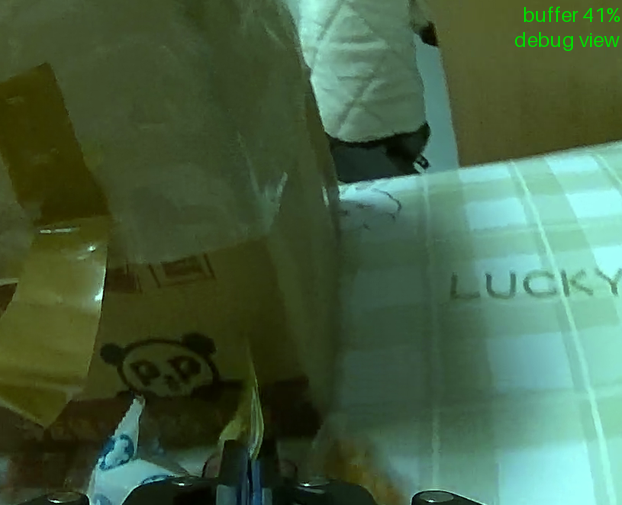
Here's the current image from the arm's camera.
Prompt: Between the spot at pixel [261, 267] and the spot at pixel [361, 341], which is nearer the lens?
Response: The spot at pixel [261, 267]

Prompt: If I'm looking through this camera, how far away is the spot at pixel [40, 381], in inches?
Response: 5.5 in

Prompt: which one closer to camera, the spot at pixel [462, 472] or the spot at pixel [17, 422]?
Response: The spot at pixel [462, 472]

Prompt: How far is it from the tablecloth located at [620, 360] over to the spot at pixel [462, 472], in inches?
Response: 3.6 in

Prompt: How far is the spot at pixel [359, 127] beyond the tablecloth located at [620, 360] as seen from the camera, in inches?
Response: 23.0 in

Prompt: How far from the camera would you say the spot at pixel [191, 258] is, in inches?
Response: 7.4 in

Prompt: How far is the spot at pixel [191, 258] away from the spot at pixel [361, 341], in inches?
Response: 4.9 in

